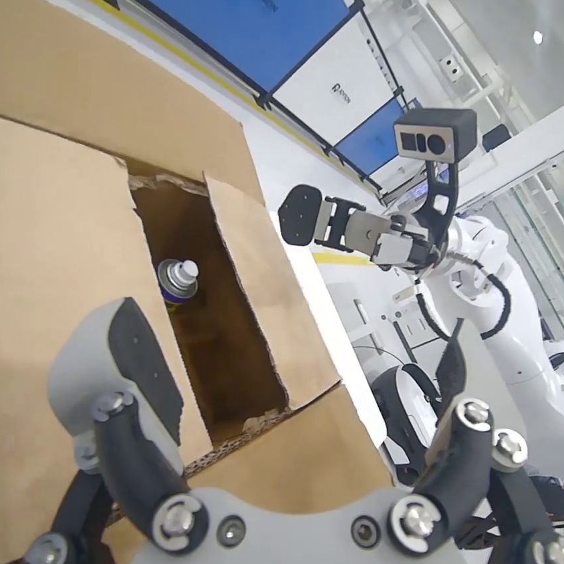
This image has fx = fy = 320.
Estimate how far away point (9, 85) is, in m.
0.188
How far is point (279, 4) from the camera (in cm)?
207.0
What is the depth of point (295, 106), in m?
3.004
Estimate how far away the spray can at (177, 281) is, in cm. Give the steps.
Physical size ≈ 4.4 cm
Edges: (177, 260), (177, 306)
Apparent size = 306 − 260 = 46 px
Depth = focal length × physical size ÷ apparent size = 320 × 4.4 ÷ 46 = 30.6 cm
